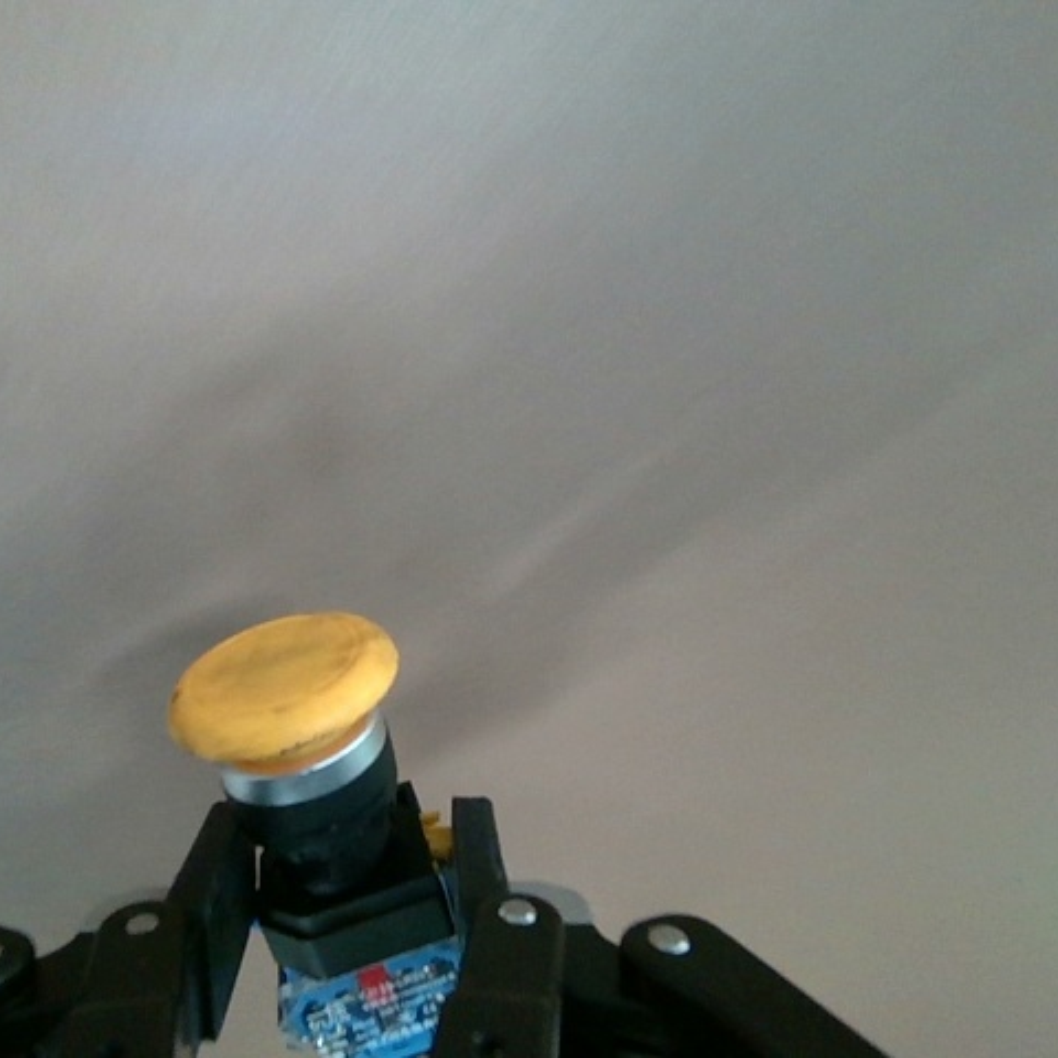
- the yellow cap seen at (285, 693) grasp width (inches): 1.5
